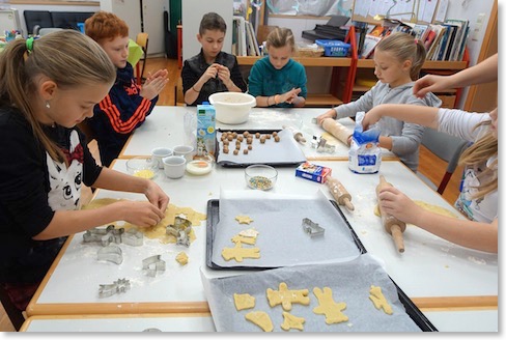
Determine whether the rolling pin at (391, 220) is wider than 0.04 meters. (Y/N)
Y
wondering how long the baking tray at (310, 281) is
~0.48 meters
If you measured the cookie cutter at (104, 235) with a tape, what would you get along its longest side?
~0.11 meters
Figure out whether the raw cookie dough at (161, 225) or the baking tray at (310, 281) is nearer the camera.
the baking tray
